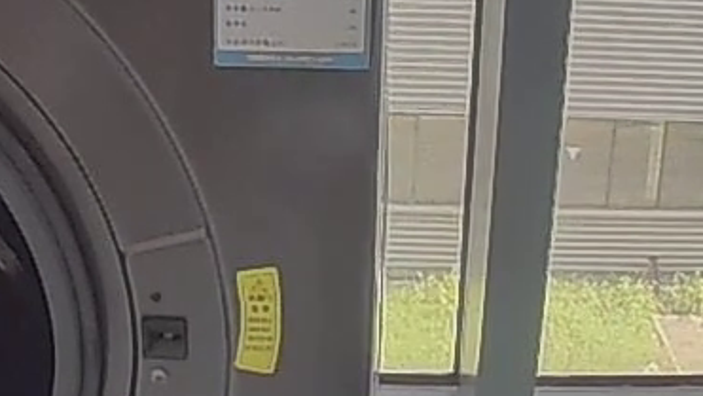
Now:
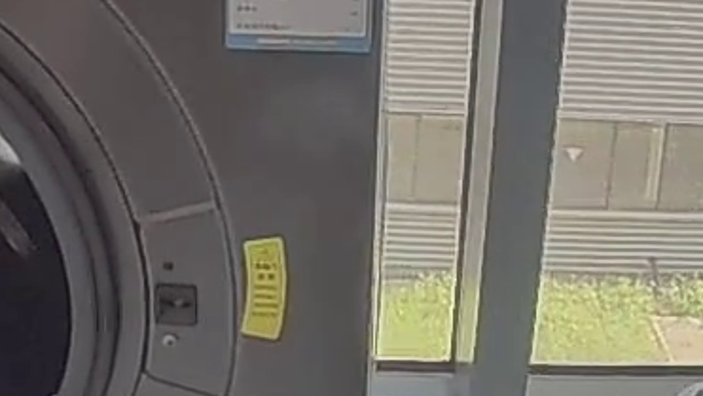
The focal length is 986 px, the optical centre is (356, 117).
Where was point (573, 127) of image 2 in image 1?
[574, 128]
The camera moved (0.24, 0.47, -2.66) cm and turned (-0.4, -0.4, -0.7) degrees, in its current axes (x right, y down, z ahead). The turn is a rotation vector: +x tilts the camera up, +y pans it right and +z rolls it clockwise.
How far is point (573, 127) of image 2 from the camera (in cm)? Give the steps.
In image 1: (574, 128)
Lens distortion: small
With the camera's turn undone = (574, 128) rotated by (0.4, 0.4, 0.7) degrees = (581, 124)
Parallax in x = 581 - 573 = 8 px, too small to triangulate
Depth by eye ≈ 114.6 cm
